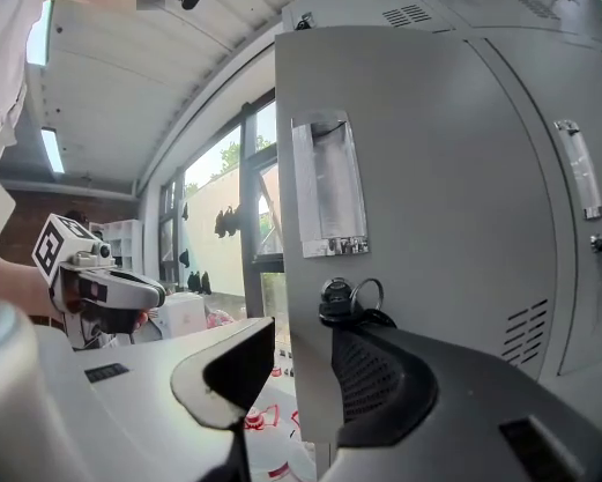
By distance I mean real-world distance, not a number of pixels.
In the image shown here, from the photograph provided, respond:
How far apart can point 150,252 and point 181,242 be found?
42.07 inches

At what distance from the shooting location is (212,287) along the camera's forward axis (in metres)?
1.745

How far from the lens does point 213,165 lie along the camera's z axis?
5.846 ft

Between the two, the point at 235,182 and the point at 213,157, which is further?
the point at 213,157

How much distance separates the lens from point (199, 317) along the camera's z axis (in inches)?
44.94

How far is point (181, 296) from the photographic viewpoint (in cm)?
117.7

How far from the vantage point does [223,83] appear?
1.184 metres

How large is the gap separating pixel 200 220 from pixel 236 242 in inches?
30.79

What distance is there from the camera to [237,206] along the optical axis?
148.2 cm

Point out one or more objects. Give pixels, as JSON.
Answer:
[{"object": "door", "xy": [414, 204]}, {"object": "key", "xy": [337, 299]}]

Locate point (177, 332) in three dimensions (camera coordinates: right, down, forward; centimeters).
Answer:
(-83.7, 63.2, 97.8)

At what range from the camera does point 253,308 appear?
4.150 ft

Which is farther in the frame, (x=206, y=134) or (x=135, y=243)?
(x=135, y=243)

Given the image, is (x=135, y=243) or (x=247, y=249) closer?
(x=247, y=249)

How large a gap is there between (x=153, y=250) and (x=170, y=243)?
0.611 m

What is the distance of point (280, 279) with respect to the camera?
4.062 ft

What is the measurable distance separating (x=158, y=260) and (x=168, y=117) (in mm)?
2382

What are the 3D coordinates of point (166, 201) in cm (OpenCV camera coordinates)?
(-234.2, -66.5, 256.8)
